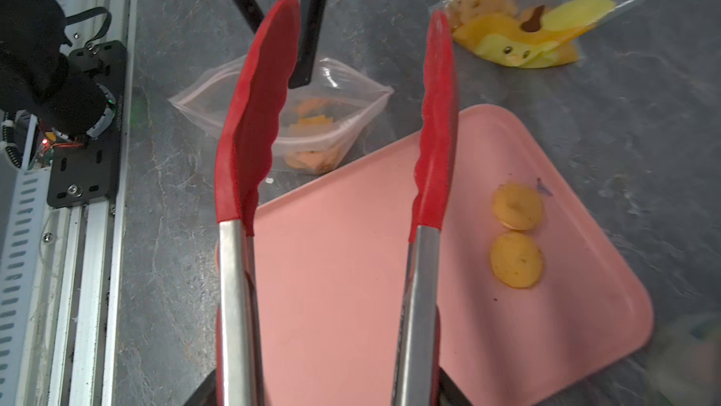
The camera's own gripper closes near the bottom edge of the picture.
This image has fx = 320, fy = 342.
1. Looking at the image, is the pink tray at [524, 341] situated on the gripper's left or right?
right
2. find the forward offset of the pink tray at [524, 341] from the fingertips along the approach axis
12.1 centimeters
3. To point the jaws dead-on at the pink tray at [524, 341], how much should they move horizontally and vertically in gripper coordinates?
15.1 centimeters to the right / 11.1 centimeters down
